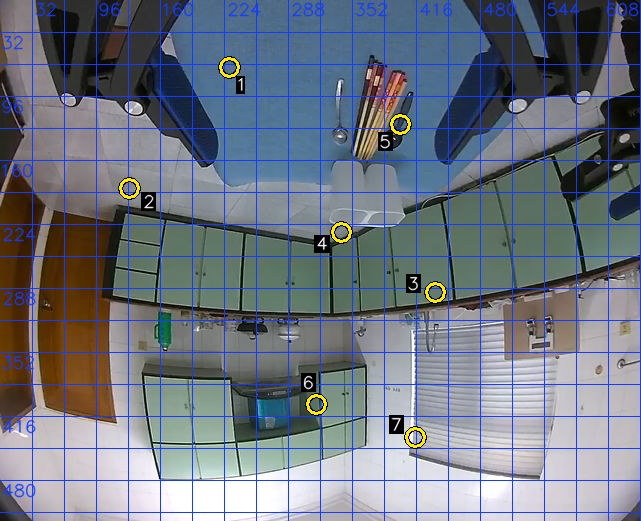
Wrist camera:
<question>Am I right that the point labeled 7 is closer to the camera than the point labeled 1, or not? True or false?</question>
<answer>False.</answer>
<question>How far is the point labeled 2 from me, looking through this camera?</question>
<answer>1.54 metres.</answer>
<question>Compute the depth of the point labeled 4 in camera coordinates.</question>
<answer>2.57 metres.</answer>
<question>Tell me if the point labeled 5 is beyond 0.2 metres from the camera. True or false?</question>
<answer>True.</answer>
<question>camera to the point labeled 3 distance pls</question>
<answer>1.71 metres.</answer>
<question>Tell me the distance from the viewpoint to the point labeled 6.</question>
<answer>2.59 metres.</answer>
